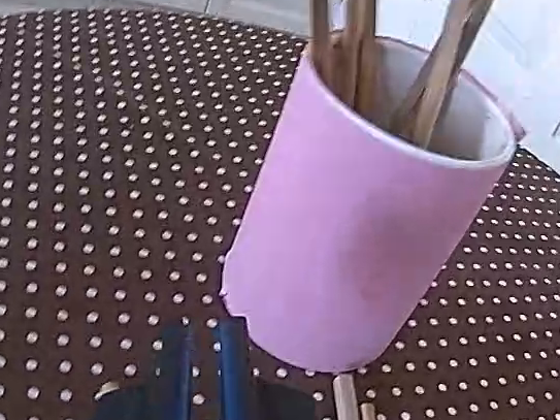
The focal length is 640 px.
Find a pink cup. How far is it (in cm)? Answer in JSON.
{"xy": [353, 218], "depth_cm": 19.7}
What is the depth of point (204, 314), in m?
0.25
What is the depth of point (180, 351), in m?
0.10
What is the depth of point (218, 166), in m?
0.32
